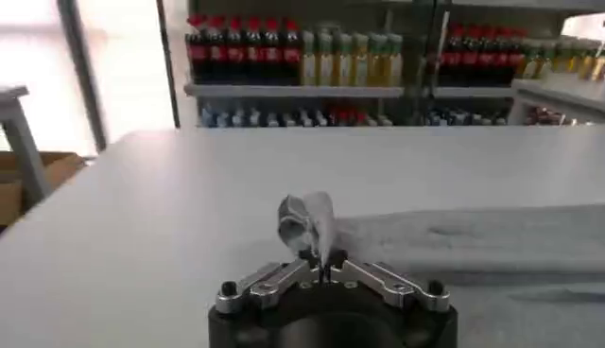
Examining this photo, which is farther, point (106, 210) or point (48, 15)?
point (48, 15)

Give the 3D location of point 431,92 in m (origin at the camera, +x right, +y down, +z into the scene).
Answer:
(0.501, -0.335, 1.215)

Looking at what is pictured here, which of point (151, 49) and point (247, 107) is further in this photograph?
point (151, 49)

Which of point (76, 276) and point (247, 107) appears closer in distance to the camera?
point (76, 276)

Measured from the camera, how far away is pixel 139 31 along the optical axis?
165.0 cm

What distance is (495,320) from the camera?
193mm

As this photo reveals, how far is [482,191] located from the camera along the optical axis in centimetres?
36.7

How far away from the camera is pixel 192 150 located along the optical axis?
44.7 centimetres

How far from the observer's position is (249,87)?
3.952 feet

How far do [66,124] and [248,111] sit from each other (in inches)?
47.84

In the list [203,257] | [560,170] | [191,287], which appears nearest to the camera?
[191,287]

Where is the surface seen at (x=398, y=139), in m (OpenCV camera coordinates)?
(0.159, -0.064, 0.524)

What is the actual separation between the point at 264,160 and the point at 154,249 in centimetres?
20.3

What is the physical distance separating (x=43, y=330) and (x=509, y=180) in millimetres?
477

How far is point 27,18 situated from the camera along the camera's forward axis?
1.583m

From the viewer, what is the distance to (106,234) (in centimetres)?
27.1

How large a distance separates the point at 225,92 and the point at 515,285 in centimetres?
116.5

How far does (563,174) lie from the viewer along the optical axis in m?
0.420

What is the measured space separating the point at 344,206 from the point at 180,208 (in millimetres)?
167

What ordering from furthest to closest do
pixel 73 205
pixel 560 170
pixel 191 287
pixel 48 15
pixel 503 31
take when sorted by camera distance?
1. pixel 48 15
2. pixel 503 31
3. pixel 560 170
4. pixel 73 205
5. pixel 191 287

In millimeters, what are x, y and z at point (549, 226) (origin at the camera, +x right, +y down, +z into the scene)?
(227, 45, 285)

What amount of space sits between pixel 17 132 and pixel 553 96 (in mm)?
1635

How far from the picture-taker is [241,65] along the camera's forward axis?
3.983ft
